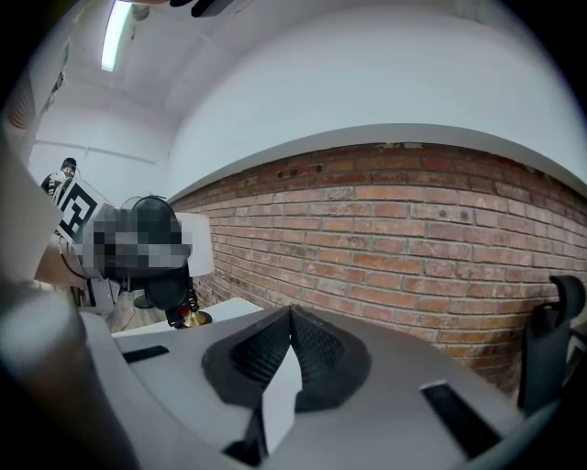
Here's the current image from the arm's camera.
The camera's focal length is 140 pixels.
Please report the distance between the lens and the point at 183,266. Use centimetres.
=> 15.2 centimetres
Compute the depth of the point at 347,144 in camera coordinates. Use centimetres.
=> 42.9 centimetres
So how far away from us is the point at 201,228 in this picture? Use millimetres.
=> 363 millimetres
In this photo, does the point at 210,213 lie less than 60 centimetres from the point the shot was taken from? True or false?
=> false
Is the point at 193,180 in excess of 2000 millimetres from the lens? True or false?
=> false
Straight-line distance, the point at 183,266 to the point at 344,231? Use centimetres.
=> 46.8 centimetres
